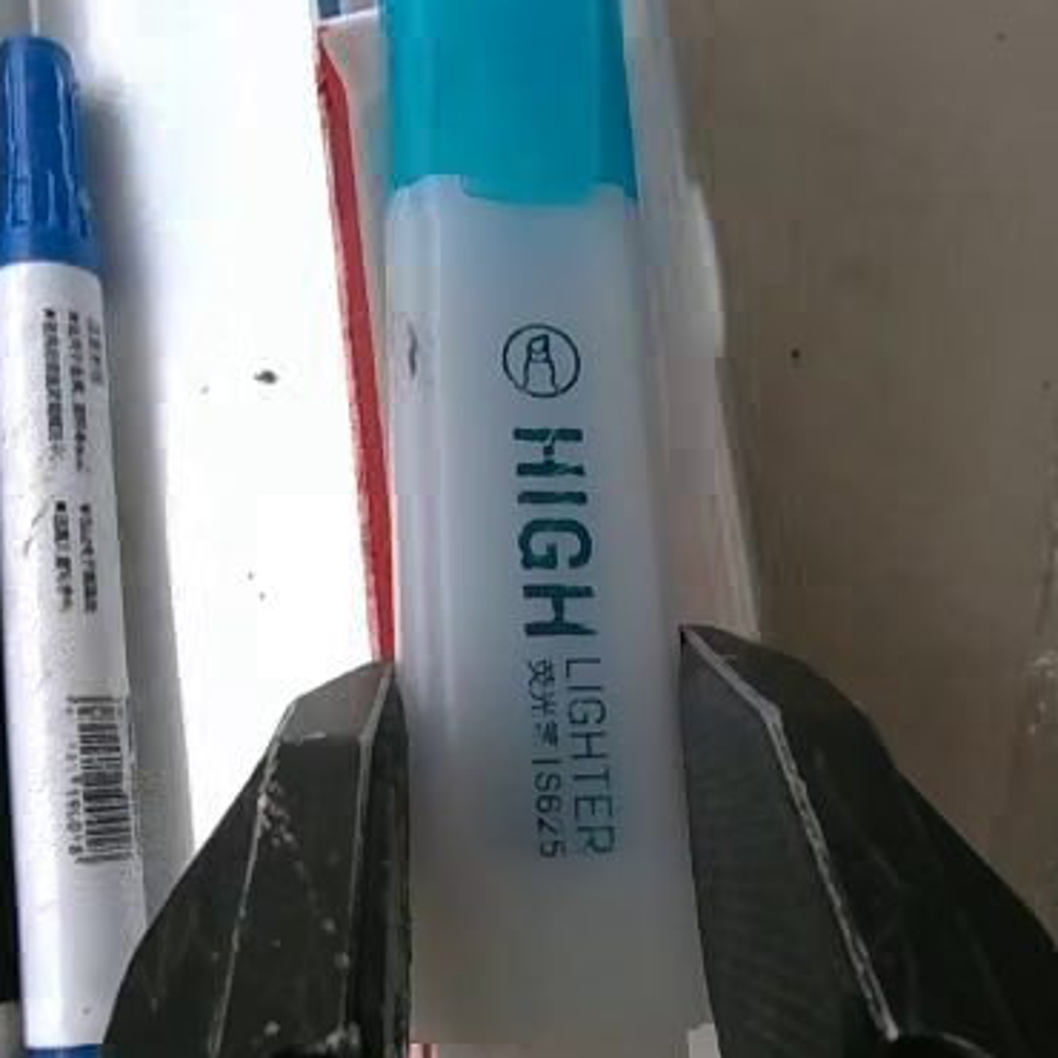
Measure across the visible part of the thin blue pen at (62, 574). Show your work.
Real size: about 1.4 cm
Opposite edges: (0, 578), (117, 572)
Size in the image = sqrt((117 - 0)^2 + (578 - 572)^2) = 117 px
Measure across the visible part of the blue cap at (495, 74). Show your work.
Real size: about 2.4 cm
Opposite edges: (389, 80), (624, 67)
Size in the image = sqrt((624 - 389)^2 + (80 - 67)^2) = 235 px
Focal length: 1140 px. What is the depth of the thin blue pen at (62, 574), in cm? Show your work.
Depth = focal length * real size / size in the image = 1140 * 1.4 / 117 = 13.6 cm
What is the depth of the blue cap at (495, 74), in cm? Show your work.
Depth = focal length * real size / size in the image = 1140 * 2.4 / 235 = 11.6 cm
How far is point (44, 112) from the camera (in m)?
0.146
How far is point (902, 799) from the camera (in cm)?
7.1
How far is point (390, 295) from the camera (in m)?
0.112
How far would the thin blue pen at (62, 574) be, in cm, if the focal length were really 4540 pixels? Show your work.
Depth = focal length * real size / size in the image = 4540 * 1.4 / 117 = 54.3 cm
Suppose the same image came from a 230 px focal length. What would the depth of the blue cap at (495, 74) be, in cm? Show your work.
Depth = focal length * real size / size in the image = 230 * 2.4 / 235 = 2.3 cm
